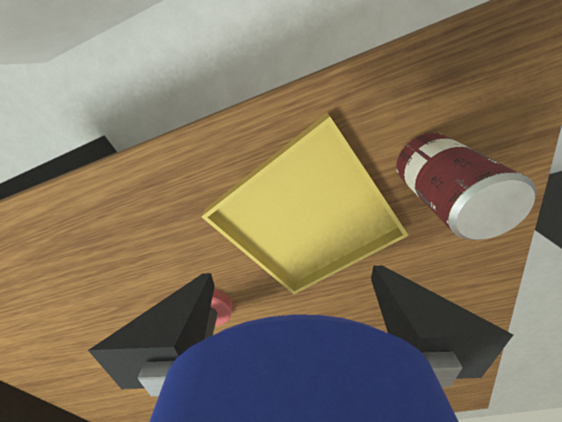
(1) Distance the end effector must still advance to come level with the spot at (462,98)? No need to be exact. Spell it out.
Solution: twenty centimetres
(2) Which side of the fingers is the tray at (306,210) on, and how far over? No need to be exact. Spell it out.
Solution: three centimetres to the right
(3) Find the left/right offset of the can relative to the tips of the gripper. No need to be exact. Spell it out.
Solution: fourteen centimetres to the right
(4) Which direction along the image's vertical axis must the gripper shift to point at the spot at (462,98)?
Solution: up
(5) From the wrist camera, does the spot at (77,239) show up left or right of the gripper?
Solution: left
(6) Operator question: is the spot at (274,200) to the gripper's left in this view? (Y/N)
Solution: Y
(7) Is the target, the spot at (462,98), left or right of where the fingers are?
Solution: right
